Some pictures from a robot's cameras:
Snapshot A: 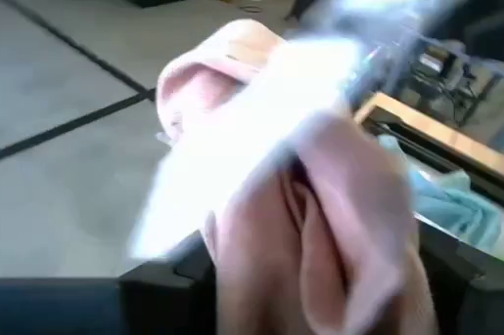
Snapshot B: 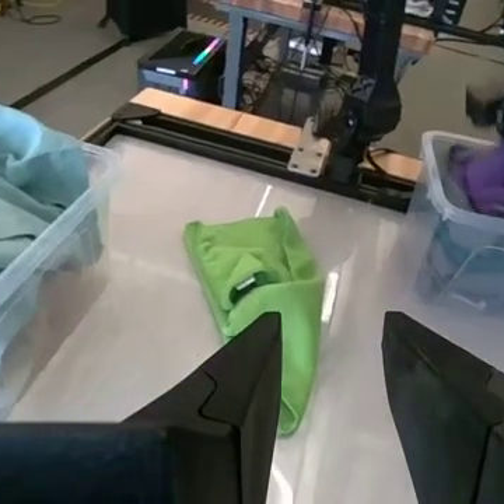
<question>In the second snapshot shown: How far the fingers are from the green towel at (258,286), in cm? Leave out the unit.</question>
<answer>37.5</answer>
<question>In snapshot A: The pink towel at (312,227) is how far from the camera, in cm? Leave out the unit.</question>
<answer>7.1</answer>
